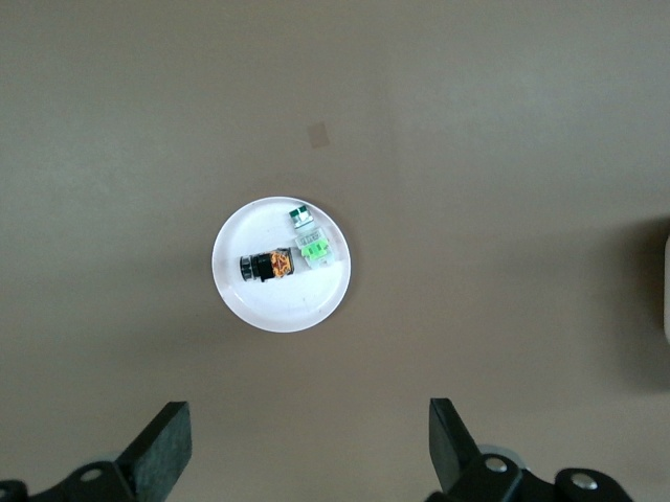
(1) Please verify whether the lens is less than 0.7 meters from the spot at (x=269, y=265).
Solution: Yep
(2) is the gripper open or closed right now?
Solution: It's open, with the two dark fingers spread wide apart.
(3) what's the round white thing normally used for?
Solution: It looks like a plate, which is normally used for serving or holding food.
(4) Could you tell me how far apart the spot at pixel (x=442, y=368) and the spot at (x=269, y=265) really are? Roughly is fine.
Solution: 0.29 meters
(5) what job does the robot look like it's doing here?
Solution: It looks like a pick-and-place job with small items and a plate, though the photo doesn't show which way they're being moved.
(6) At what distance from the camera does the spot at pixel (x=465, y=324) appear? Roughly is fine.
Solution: 0.57 meters
